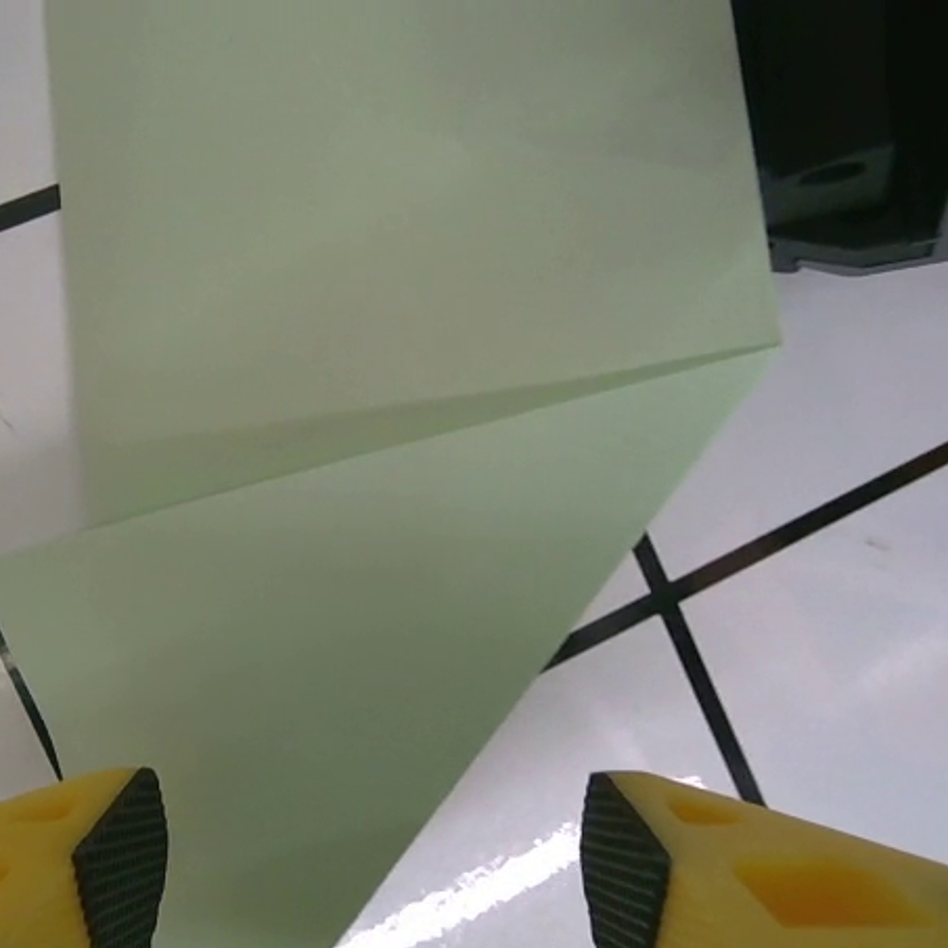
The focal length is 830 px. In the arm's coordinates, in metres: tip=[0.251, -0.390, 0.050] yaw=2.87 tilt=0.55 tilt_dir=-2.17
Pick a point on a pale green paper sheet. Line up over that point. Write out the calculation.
Pale green paper sheet: pixel (304, 250)
Going straight down, the gripper lands at: (327, 739)
Error right in the picture ≈ -0.005 m
Error up in the picture ≈ 0.074 m
Picture right, in the arm's axes = (cos(yaw), sin(yaw)) = (cos(2.87), sin(2.87)) = (-0.963, 0.268)
Picture up, in the arm's axes = (-sin(yaw), cos(yaw)) = (-0.268, -0.963)
Move = error right × picture right + error up × picture up = -0.005 × (-0.963, 0.268) + 0.074 × (-0.268, -0.963) = (-0.015, -0.073) m
New position = tip + move = (0.251, -0.390) + (-0.015, -0.073) = (0.236, -0.463) m
Distance to move = √((-0.015)² + (-0.073)²) = 0.075 m
Lined up before the move (within 0.02 m)? 0.075 ≥ 0.02, so no
